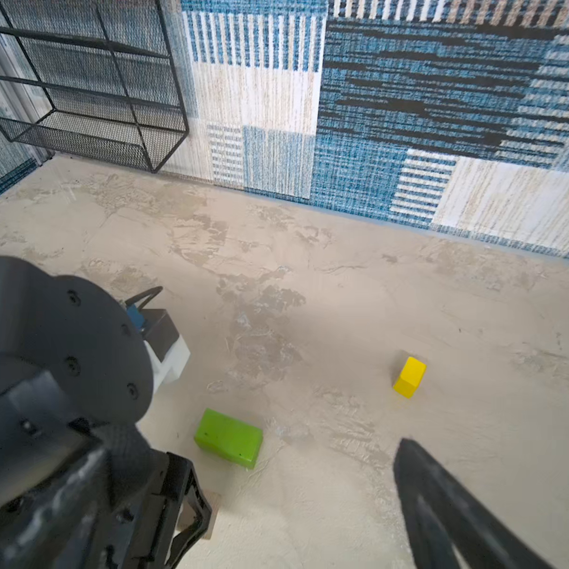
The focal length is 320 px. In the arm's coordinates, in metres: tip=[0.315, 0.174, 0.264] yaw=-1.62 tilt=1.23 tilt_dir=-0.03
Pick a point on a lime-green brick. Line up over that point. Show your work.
Lime-green brick: pixel (224, 435)
Going straight down, the gripper lands at: (271, 557)
Error right in the image ≈ -0.041 m
Error up in the image ≈ 0.084 m
Image right, in the arm's axes = (cos(yaw), sin(yaw)) = (cos(-1.62), sin(-1.62)) = (-0.049, -0.999)
Image up, in the arm's axes = (-sin(yaw), cos(yaw)) = (0.999, -0.049)
Move = error right * image right + error up * image up = -0.041 * (-0.049, -0.999) + 0.084 * (0.999, -0.049) = (0.086, 0.037) m
New position = tip + move = (0.315, 0.174) + (0.086, 0.037) = (0.401, 0.211) m
Distance to move = sqrt(0.086^2 + 0.037^2) = 0.094 m
Lined up to begin with (within 0.02 m)? 0.094 >= 0.02, so no
